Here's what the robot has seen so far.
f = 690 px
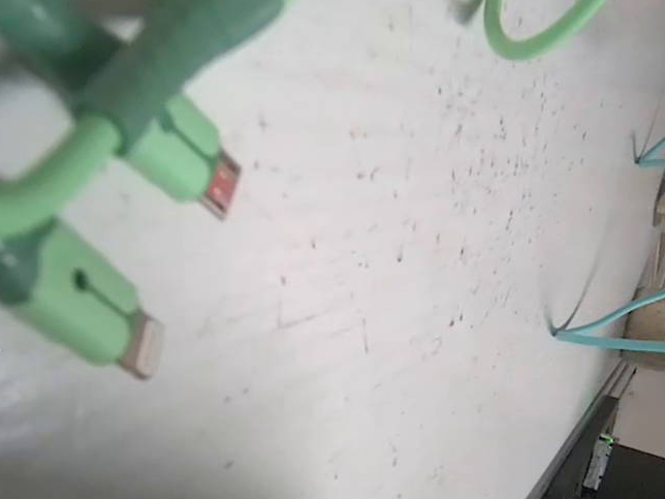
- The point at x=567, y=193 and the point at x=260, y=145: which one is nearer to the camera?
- the point at x=260, y=145
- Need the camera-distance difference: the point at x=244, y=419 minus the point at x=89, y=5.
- 3.3 centimeters
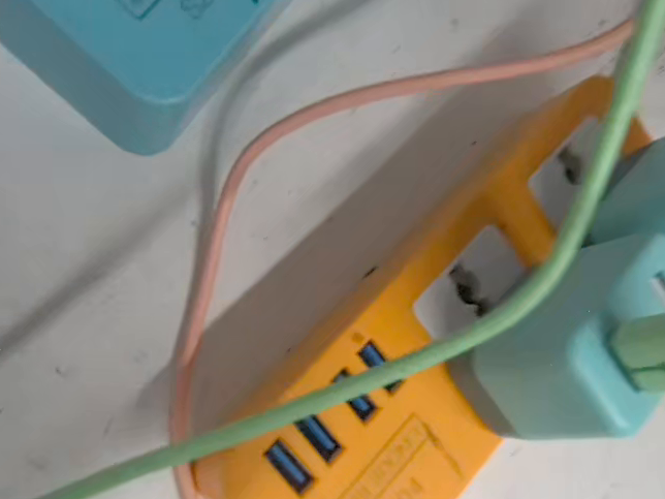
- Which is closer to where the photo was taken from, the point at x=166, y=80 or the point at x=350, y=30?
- the point at x=166, y=80
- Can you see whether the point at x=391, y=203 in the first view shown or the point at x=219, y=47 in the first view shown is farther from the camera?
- the point at x=391, y=203 in the first view shown
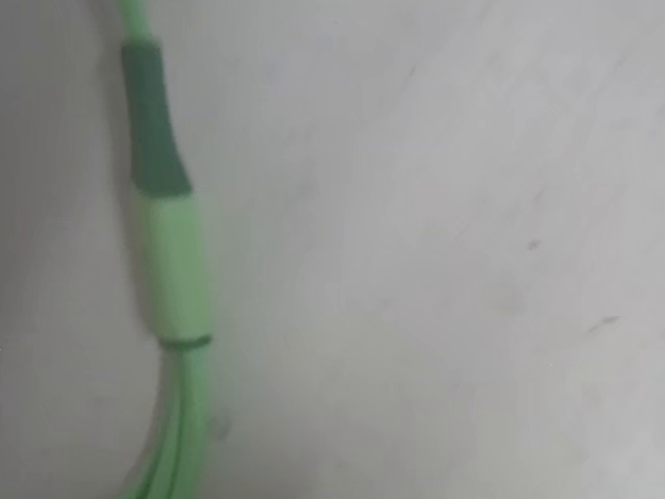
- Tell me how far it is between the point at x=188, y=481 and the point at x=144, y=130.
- 5.4 centimeters
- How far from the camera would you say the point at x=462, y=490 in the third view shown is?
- 10.5 centimeters
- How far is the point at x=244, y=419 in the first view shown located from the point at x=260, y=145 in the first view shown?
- 3.6 centimeters
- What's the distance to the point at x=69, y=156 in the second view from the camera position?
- 17.8 centimeters
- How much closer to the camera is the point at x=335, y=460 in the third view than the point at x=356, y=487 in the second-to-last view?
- 4.6 centimeters
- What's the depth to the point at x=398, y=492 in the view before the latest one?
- 16.0 centimeters
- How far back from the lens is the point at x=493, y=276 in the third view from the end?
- 19.9 centimeters
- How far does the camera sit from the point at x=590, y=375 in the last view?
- 10.1 centimeters
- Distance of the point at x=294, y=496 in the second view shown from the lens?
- 15.1 centimeters
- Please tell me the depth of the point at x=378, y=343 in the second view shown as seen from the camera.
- 16.5 centimeters
